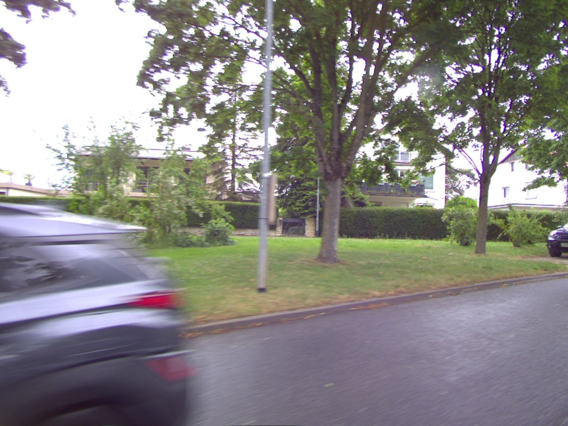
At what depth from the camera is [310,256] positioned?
373 inches

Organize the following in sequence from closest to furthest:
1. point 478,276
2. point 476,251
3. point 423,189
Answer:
point 478,276
point 476,251
point 423,189

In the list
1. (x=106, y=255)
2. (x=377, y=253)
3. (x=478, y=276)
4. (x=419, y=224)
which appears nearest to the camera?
(x=106, y=255)

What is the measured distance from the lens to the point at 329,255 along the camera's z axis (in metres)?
9.31

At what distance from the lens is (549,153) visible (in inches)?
761

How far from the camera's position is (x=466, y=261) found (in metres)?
9.99

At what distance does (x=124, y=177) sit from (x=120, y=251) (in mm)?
12231

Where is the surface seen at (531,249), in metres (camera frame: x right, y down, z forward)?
(10.03, 1.42, 14.66)

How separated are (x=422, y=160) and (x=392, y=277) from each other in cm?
813

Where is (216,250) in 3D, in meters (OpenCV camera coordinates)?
(-0.41, 0.21, 2.06)

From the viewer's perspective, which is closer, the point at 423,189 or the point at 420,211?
the point at 420,211

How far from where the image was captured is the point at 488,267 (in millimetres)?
9216

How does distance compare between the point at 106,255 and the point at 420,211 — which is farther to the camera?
the point at 420,211

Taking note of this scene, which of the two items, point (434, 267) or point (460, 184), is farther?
point (460, 184)

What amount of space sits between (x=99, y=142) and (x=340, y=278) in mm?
11210

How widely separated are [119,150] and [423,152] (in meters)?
12.0

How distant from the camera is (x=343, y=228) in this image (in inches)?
875

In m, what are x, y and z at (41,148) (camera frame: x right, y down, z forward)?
(-9.56, -2.45, 13.36)

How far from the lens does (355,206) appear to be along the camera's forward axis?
73.4 ft

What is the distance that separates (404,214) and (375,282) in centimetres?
1674

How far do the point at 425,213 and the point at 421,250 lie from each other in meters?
11.0

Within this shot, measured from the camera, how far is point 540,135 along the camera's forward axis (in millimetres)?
19749

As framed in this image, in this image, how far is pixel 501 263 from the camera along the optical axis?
381 inches
